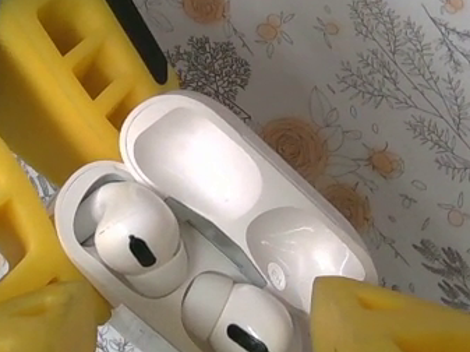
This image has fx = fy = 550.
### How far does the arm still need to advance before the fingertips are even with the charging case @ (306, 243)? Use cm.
approx. 1.4 cm

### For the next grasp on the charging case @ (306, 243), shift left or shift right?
right

